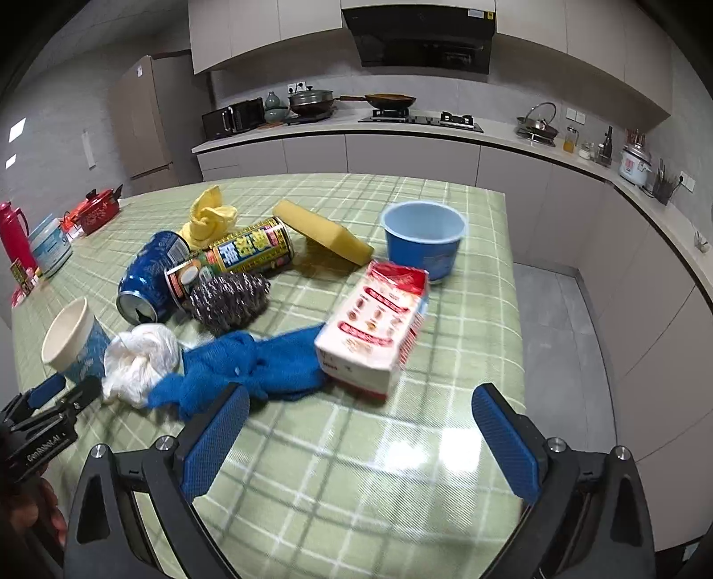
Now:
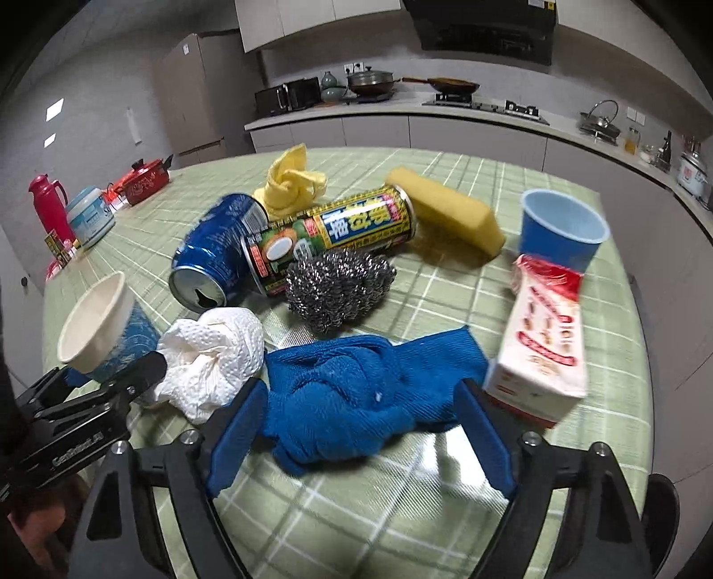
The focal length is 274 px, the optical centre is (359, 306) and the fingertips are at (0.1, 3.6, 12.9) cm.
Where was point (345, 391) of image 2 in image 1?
[213, 366]
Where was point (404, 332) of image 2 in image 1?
[275, 331]
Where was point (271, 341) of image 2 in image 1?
[187, 344]
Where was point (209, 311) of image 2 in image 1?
[140, 326]
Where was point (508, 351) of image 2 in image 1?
[325, 335]
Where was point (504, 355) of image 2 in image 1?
[320, 339]
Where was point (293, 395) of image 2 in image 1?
[189, 373]
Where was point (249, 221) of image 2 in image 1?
[173, 254]
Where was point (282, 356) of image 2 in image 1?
[190, 353]
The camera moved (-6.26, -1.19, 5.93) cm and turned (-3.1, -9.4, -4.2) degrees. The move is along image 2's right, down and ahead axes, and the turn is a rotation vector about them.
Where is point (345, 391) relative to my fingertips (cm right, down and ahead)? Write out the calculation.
In image 1: (213, 366)
Lens distortion: too large to triangulate
Depth: about 10.9 cm
Right of the camera = (x - centre x) * depth / focal length = (345 - 359) * 10.9 / 274 = -0.6 cm
Down from the camera = (y - centre y) * depth / focal length = (391 - 306) * 10.9 / 274 = 3.4 cm
Offset = (right, down, depth) - fingertips = (-0.6, 3.4, 10.9) - (0.1, 3.6, 12.9) = (-0.7, -0.2, -2.0) cm
Between the fingers? yes
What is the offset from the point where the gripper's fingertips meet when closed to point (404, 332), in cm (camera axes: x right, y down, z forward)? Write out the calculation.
In image 1: (275, 331)
Lens distortion: small
Corrected for the turn = (275, 331) rotated by (3.1, 9.4, 4.2) degrees = (321, 311)
Shift in x = 321 - 404 = -83 px
Pixels from centre = 321 - 359 = -38 px
Depth = (focal length * move right - pixels from centre * move ahead) / shift = (274 * (-6.26) - (-38) * 5.93) / (-83) = (-1715.24 - (-225.34)) / (-83) = -1489.9 / (-83) = 18.0 cm
Right of the camera = (x - centre x) * depth / focal length = (404 - 359) * 18.0 / 274 = 3.0 cm
Down from the camera = (y - centre y) * depth / focal length = (332 - 306) * 18.0 / 274 = 1.7 cm
Offset = (right, down, depth) - fingertips = (3.0, 1.7, 18.0) - (0.1, 3.6, 12.9) = (2.9, -1.9, 5.1) cm
Between the fingers? no
